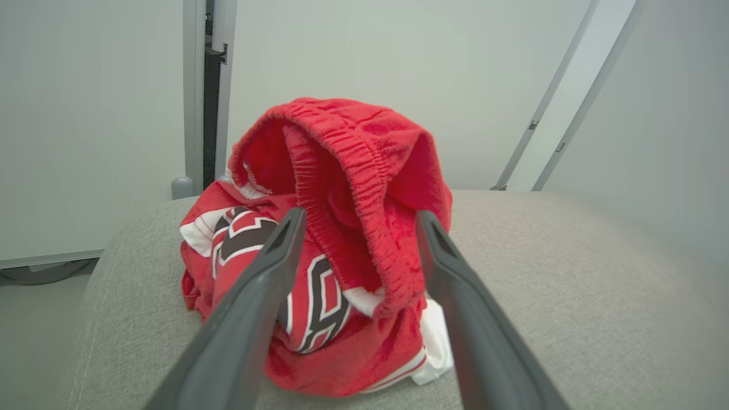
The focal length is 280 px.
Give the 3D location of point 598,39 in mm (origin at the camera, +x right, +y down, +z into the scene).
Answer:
(707, -492, 795)

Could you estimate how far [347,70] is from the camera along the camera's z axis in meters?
0.60

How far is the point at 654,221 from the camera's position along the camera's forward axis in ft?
2.38

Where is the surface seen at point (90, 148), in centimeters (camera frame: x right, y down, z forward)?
(-45.3, -9.2, 45.1)

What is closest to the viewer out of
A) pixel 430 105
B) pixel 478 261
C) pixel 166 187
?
pixel 478 261

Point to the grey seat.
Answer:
(541, 257)

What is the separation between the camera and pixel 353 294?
11.8 cm

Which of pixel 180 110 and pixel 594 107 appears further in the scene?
pixel 594 107

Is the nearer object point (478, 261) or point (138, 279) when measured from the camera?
point (138, 279)

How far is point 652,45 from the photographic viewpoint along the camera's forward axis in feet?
2.23

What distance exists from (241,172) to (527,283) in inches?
11.65

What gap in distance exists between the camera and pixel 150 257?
246mm

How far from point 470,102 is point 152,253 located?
860 millimetres

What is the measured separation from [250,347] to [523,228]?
439 millimetres

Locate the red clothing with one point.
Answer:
(342, 240)

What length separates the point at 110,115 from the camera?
0.44 meters

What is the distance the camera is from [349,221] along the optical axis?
13.9 cm

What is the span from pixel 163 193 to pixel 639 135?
3.788 ft

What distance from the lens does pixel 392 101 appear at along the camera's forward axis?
69.9 centimetres
